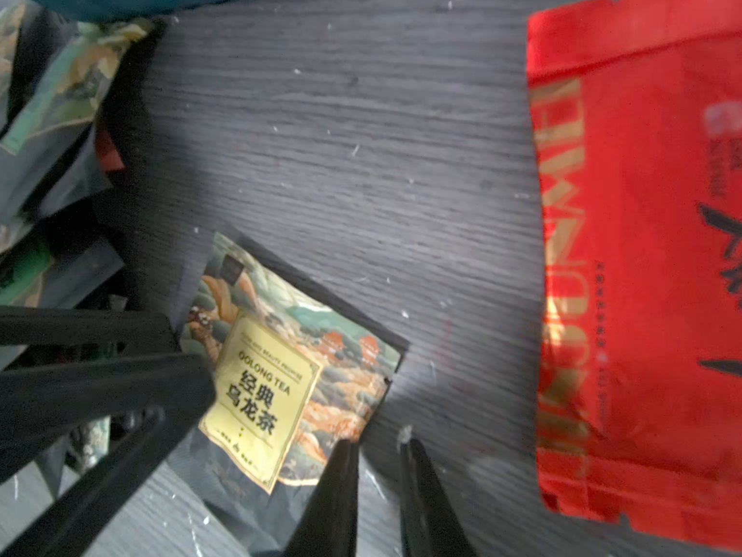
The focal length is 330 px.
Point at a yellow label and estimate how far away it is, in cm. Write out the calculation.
Position in the image: (264, 378)
Edges: (231, 459), (281, 337)
Span in the image = √((281 − 231)² + (459 − 337)²) = 132 px
Real span ≈ 4.8 cm
Depth = focal length × real span / span in the image = 330 × 4.8 / 132 = 12.0 cm
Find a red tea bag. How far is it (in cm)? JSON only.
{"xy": [692, 253], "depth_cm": 6.2}
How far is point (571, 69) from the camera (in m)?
0.07
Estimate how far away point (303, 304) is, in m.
0.11
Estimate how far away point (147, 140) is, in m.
0.14
